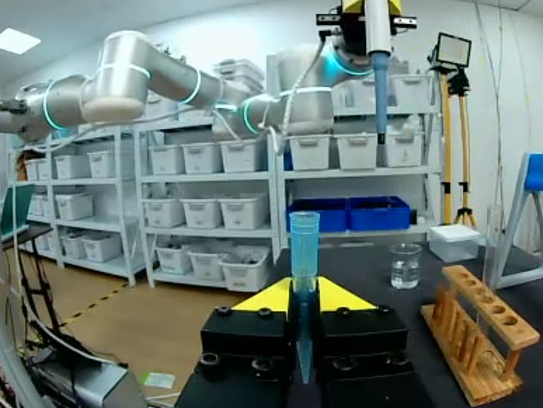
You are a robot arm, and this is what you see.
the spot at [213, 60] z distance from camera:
257.3 cm
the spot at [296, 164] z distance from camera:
197.8 cm
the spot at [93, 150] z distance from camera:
294.2 cm
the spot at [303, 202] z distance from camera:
245.3 cm
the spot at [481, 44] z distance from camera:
199.4 cm
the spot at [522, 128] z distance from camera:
202.5 cm
